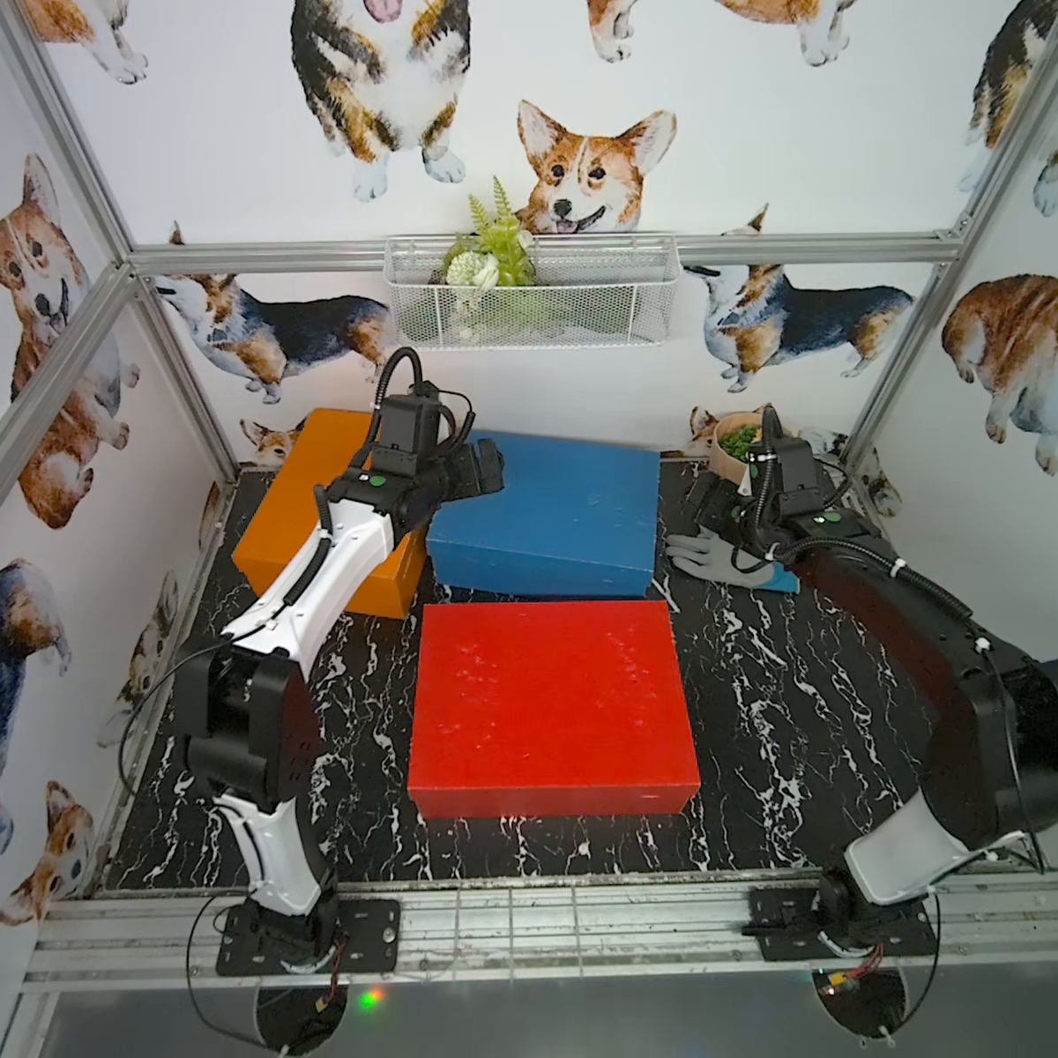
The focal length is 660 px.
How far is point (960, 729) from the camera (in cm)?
46.4
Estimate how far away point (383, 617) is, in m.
1.021
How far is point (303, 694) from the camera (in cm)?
49.4
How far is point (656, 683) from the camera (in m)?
0.829
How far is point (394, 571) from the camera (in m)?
0.940
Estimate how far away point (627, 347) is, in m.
0.932
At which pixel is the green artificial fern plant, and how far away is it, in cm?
(496, 254), 84.0 cm
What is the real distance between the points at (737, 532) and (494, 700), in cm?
35.9
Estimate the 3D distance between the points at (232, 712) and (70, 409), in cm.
54.4
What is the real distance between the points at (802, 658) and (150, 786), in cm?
92.6
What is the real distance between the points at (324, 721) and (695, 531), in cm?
66.2
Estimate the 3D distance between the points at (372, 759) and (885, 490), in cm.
99.1
